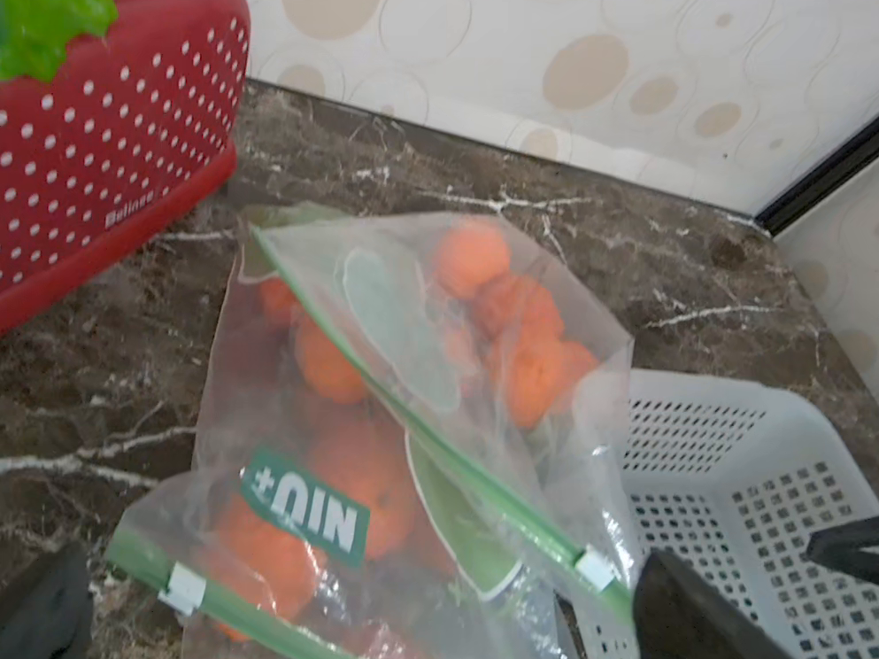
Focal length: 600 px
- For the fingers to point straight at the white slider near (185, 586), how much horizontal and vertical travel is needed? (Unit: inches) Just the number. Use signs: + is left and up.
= 2.4, -4.5
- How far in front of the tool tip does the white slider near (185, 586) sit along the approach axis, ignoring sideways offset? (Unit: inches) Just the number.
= 3.1
